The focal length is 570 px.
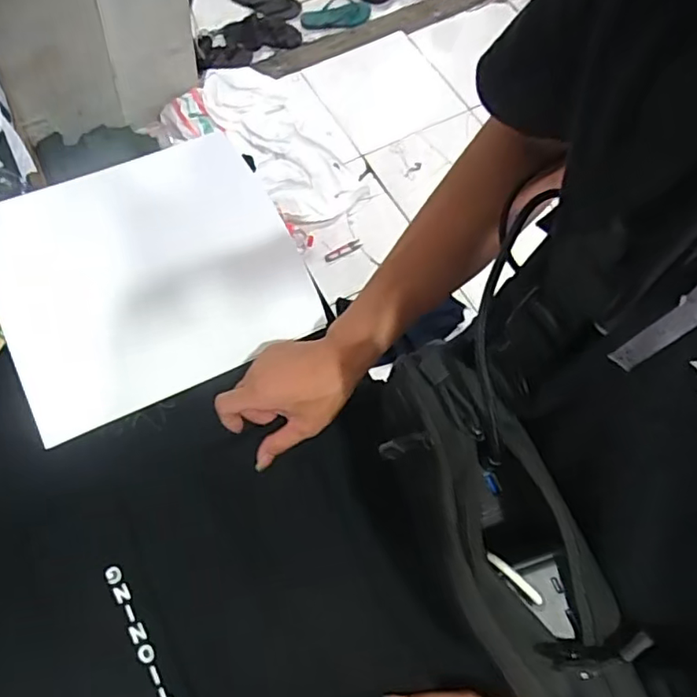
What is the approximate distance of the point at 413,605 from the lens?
1.859 feet

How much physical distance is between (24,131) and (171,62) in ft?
1.44

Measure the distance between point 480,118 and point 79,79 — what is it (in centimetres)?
114.0

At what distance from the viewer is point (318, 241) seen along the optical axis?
1.57 m

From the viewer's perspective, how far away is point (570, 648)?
0.30 m

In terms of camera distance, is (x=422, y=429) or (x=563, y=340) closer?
(x=563, y=340)

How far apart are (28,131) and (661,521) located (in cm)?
155.5

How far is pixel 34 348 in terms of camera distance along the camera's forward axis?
55.8 cm

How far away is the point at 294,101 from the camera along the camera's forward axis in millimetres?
1756

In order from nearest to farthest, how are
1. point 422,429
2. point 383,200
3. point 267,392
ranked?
point 422,429 < point 267,392 < point 383,200

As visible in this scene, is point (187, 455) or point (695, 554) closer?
point (695, 554)

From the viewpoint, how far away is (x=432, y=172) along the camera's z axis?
67.13 inches

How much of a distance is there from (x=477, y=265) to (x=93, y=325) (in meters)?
0.39

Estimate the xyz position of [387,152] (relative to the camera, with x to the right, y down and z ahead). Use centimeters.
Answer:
(9.3, -57.0, 171.7)

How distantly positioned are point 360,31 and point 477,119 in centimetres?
52.1

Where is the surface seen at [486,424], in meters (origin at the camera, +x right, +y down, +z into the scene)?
(0.071, 0.041, 0.331)

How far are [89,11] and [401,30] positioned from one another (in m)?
1.04

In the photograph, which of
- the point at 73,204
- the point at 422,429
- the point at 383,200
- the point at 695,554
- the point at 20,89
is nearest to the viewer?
the point at 695,554

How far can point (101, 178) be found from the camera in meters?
0.62

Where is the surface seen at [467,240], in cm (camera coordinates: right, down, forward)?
(9.1, -8.9, 50.0)

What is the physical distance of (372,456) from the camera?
0.60 meters

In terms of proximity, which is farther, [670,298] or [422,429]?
[422,429]

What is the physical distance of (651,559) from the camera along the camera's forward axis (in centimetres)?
29.3
